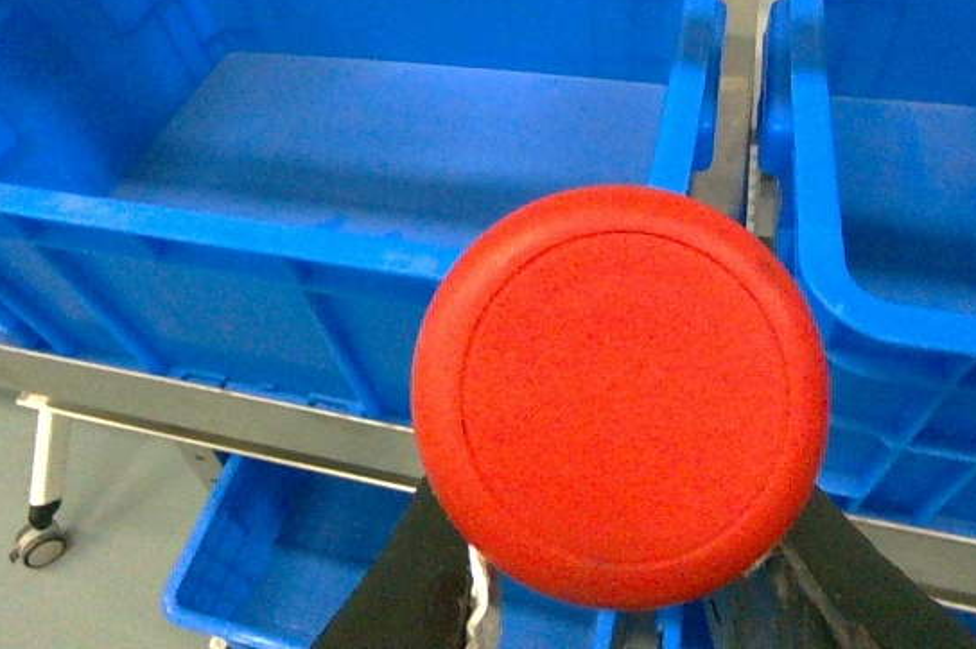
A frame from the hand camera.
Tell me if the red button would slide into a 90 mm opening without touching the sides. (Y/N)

Y

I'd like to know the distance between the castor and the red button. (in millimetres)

1317 mm

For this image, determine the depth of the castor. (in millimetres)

1064 mm

